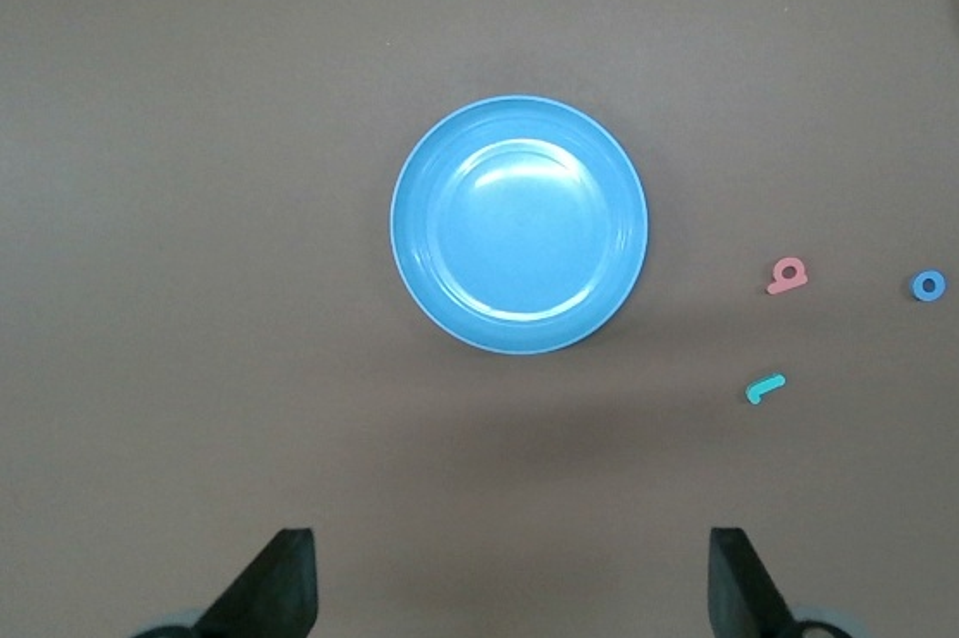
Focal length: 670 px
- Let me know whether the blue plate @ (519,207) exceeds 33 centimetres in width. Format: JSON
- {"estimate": false}
